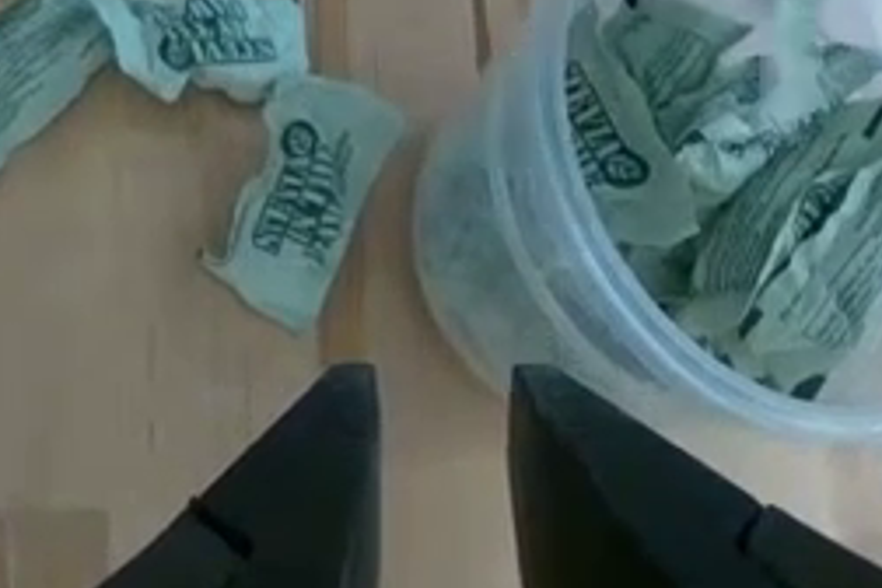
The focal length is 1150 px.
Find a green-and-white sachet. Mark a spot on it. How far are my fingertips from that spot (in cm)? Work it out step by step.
Where the fingertips would meet: pixel (475, 425), depth ≈ 10.9 cm
Green-and-white sachet: pixel (334, 127), depth ≈ 24.7 cm
Forward = object depth − fingertip depth = 24.7 − 10.9 = 13.8 cm
Right of the fingertips ≈ -1.7 cm
Down from the fingertips ≈ -4.1 cm
Total distance = √(forward² + right² + down²) = √(13.8² + (-1.7)² + (-4.1)²) = 14.5 cm
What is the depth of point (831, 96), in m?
0.210
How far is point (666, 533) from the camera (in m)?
0.072
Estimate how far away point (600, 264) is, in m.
0.173
